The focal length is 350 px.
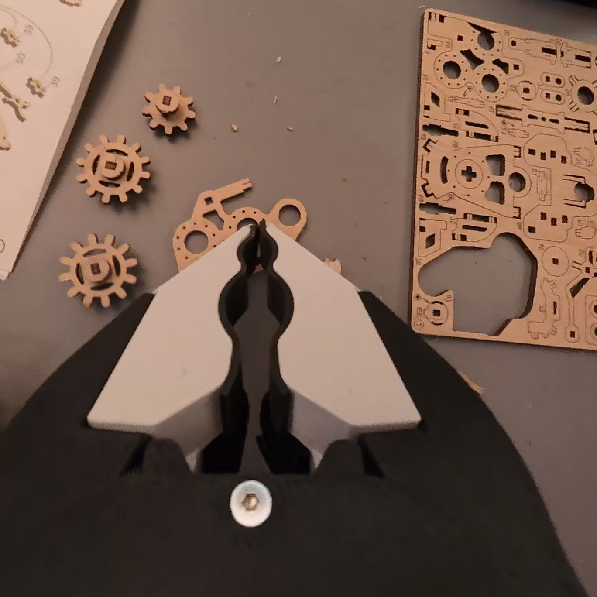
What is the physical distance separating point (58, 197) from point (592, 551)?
0.292 meters

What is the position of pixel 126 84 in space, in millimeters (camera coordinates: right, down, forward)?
(-77, -97, 139)

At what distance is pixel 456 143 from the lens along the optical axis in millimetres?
179

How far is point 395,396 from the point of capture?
0.243 ft

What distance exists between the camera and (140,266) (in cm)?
14.3

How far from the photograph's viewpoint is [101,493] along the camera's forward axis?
52mm

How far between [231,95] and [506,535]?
6.70 inches

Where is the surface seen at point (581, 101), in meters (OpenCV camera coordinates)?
(0.155, -0.112, 0.201)

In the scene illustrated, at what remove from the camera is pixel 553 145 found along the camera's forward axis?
7.58 inches

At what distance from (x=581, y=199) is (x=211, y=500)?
235 mm

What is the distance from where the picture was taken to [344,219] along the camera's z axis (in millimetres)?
166

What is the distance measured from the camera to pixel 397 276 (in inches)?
6.81

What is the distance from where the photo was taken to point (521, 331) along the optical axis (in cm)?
18.5

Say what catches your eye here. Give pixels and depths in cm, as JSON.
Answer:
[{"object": "perforated wooden plate", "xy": [205, 238], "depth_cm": 15.0}, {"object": "worktop", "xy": [318, 21], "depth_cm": 16.2}]

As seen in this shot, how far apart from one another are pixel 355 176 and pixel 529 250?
0.321 ft
